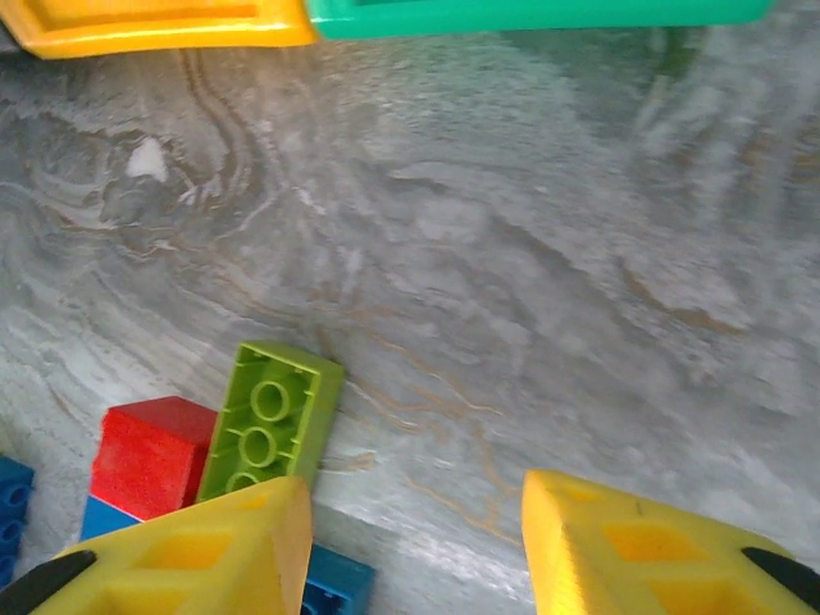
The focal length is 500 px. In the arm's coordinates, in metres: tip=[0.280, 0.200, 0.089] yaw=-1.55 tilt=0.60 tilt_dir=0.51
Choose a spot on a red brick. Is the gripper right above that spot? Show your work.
Red brick: at (147, 455)
Spot straight below the gripper: (485, 433)
Gap right in the image: about -0.107 m
Gap up in the image: about -0.006 m
Image right, in the arm's axes = (cos(yaw), sin(yaw)) = (cos(-1.55), sin(-1.55)) = (0.021, -1.000)
Image up, in the arm's axes = (-sin(yaw), cos(yaw)) = (1.000, 0.021)
Move = gap right * image right + gap up * image up = -0.107 * (0.021, -1.000) + (-0.006) * (1.000, 0.021) = (-0.008, 0.107) m
New position = tip + move = (0.280, 0.200) + (-0.008, 0.107) = (0.272, 0.307) m
Distance to move = sqrt((-0.008)^2 + 0.107^2) = 0.107 m
Lined up (within 0.02 m)? 0.107 >= 0.02, so no
